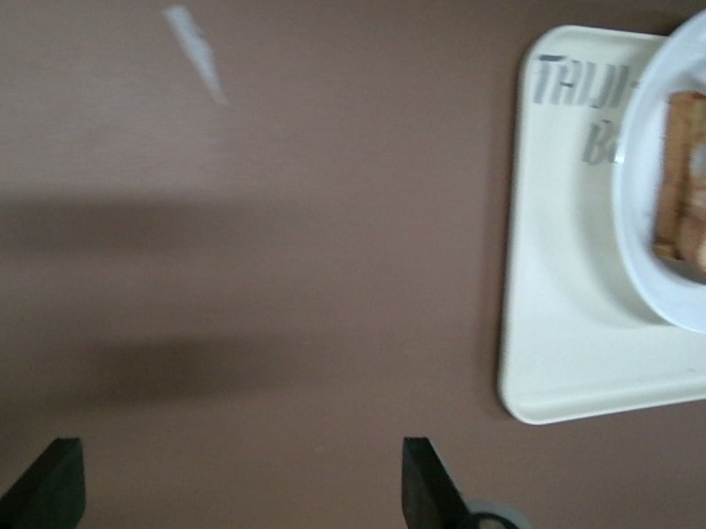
For the TCP to aim directly at the white plate seen at column 684, row 64, the required in-plane correction is 289 millimetres right and 168 millimetres up.
The remaining forward travel before the fingers are even with the white plate seen at column 684, row 64 is 219 millimetres.
